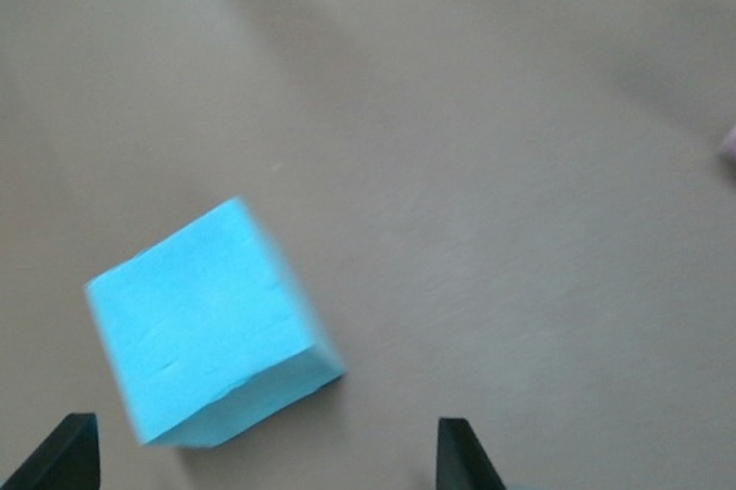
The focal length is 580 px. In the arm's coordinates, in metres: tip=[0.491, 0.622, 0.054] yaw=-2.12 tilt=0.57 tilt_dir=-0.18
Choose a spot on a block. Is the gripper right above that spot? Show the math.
Block: at (213, 322)
Where the gripper would land: (318, 438)
Error right in the picture ≈ -0.020 m
Error up in the picture ≈ 0.033 m
Picture right, in the arm's axes = (cos(yaw), sin(yaw)) = (cos(-2.12), sin(-2.12)) = (-0.522, -0.853)
Picture up, in the arm's axes = (-sin(yaw), cos(yaw)) = (0.853, -0.522)
Move = error right · picture right + error up · picture up = -0.020 · (-0.522, -0.853) + 0.033 · (0.853, -0.522) = (0.039, 0.000) m
New position = tip + move = (0.491, 0.622) + (0.039, 0.000) = (0.530, 0.622) m
Length of the move = √(0.039² + 0.000²) = 0.039 m
Lined up (within 0.02 m)? 0.039 ≥ 0.02, so no
